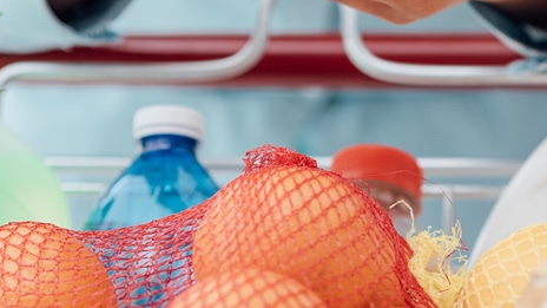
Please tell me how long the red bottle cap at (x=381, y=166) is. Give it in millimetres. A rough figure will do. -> 41mm.
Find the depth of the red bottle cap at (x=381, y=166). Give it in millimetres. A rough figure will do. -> 963mm.
